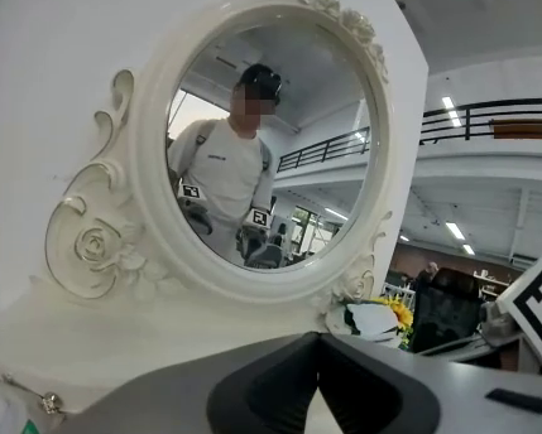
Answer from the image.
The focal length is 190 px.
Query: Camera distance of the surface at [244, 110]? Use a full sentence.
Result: The surface at [244, 110] sits 32 centimetres from the camera.
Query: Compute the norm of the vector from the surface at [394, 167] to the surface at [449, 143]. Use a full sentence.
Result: distance from the surface at [394, 167] to the surface at [449, 143] is roughly 258 centimetres
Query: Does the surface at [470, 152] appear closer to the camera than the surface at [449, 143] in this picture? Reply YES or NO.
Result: YES.
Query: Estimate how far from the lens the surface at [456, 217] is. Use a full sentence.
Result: The camera sees the surface at [456, 217] at a depth of 297 centimetres.
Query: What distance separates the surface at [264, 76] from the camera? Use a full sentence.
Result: The depth of the surface at [264, 76] is 32 centimetres.
